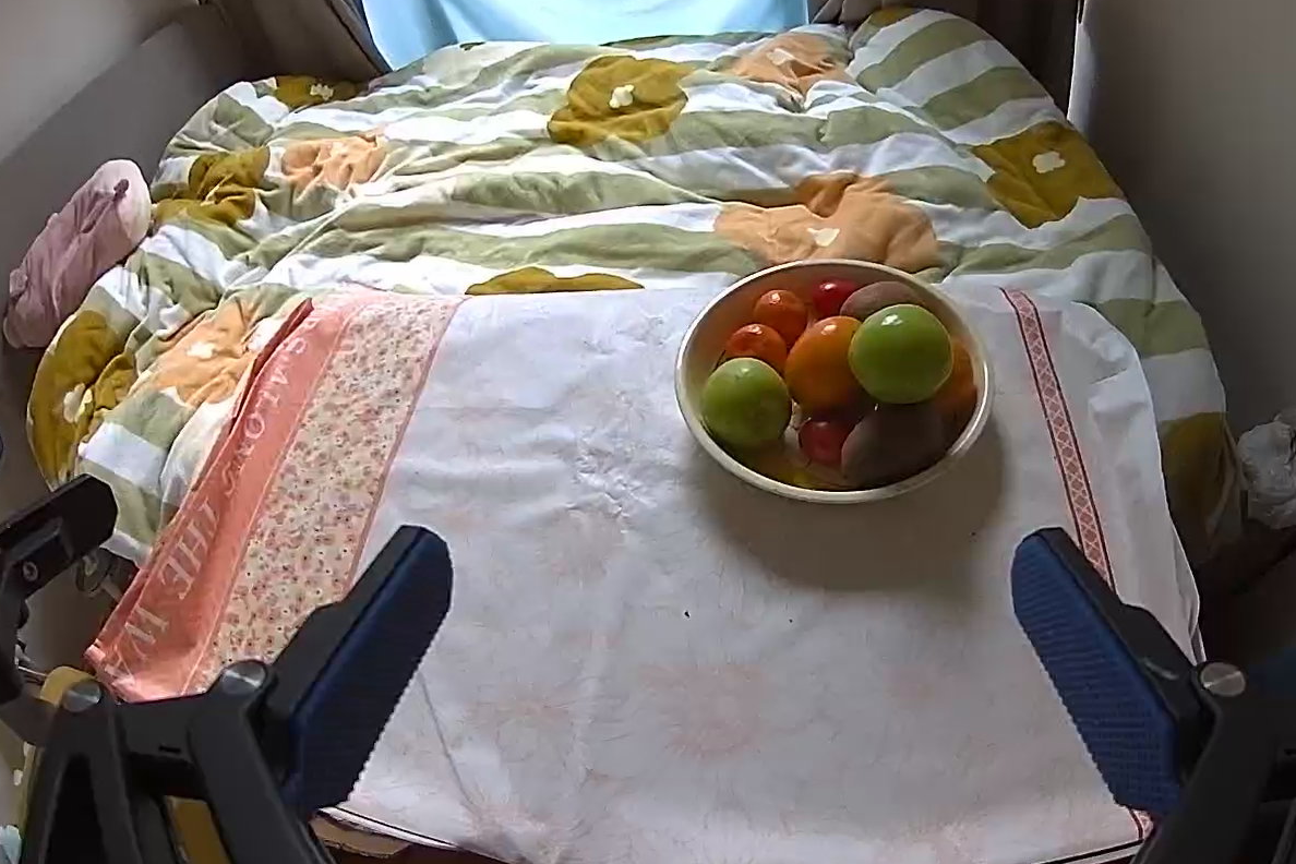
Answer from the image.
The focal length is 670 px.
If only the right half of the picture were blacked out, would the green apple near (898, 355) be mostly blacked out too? Yes
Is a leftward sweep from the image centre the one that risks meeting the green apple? No
